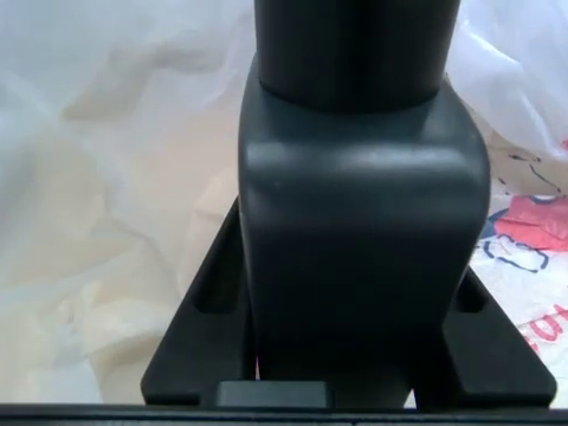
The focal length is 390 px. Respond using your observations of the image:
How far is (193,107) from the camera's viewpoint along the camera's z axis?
0.14 meters

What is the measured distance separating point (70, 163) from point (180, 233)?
5.4cm

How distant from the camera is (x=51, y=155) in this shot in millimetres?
99

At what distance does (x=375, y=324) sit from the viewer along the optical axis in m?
0.07

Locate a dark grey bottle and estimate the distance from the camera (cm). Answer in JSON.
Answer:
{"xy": [359, 214], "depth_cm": 5.2}

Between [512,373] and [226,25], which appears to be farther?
[226,25]

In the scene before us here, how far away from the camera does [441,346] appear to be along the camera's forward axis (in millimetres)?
75

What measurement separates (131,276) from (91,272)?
0.02m

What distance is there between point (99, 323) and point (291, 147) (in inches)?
4.15

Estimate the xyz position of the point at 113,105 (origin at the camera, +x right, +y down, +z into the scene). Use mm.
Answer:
(-49, -31, 113)

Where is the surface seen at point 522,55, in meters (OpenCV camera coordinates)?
(0.105, -0.070, 0.166)

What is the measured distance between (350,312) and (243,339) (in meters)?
0.02

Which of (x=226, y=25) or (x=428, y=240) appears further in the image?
(x=226, y=25)

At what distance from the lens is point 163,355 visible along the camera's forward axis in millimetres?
72

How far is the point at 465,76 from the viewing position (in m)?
0.17

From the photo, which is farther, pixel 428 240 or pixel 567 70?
pixel 567 70

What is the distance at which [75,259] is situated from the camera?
0.376 ft

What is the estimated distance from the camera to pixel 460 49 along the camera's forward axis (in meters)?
0.17
